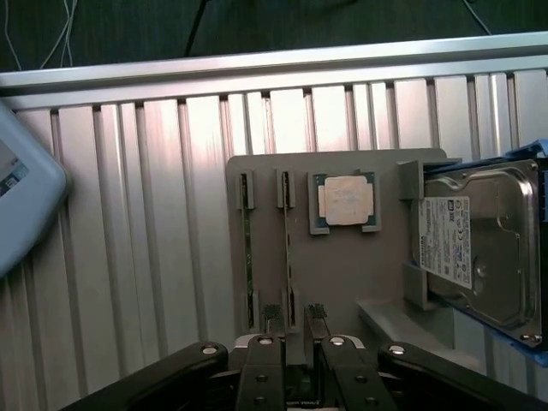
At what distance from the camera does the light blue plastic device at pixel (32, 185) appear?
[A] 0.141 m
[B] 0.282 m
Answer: B
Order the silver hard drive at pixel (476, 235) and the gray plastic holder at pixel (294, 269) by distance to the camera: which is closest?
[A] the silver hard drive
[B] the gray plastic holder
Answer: A
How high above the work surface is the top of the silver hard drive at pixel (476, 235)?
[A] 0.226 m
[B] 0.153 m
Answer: B
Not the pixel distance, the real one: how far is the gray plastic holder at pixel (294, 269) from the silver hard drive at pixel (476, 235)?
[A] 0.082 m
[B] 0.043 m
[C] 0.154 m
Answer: C
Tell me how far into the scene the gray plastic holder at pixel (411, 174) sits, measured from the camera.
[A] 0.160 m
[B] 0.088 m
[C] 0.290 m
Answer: C
